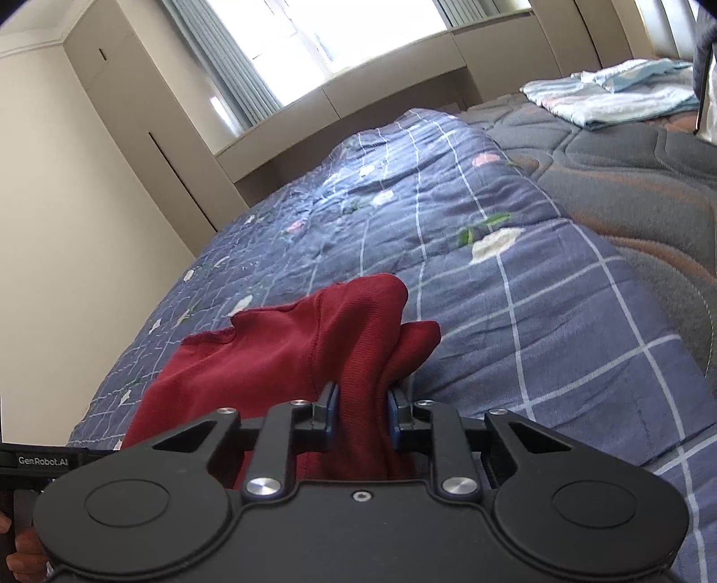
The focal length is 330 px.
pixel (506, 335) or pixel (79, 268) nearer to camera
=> pixel (506, 335)
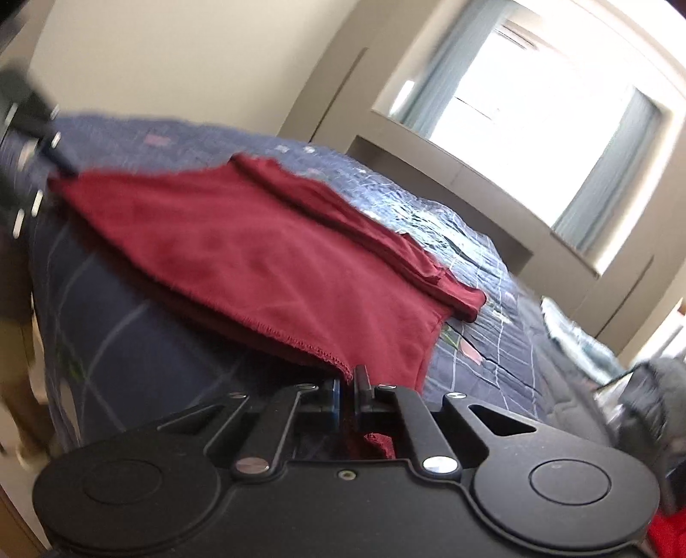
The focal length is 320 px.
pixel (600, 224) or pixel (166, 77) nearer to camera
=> pixel (166, 77)
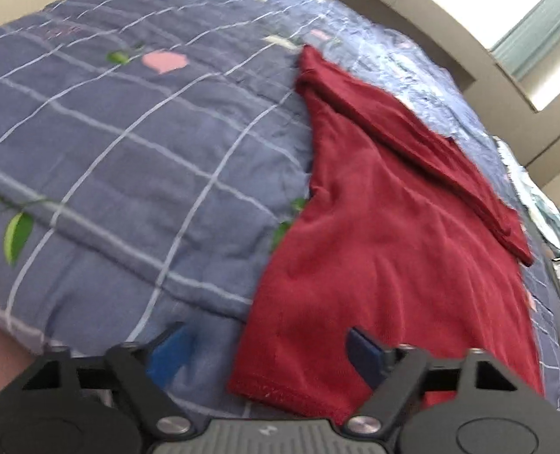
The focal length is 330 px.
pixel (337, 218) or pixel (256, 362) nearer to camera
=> pixel (256, 362)
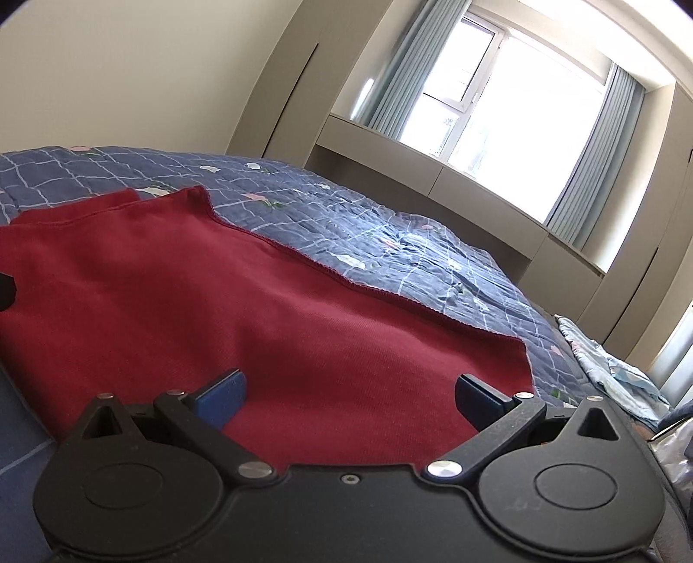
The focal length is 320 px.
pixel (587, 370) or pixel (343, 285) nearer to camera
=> pixel (343, 285)
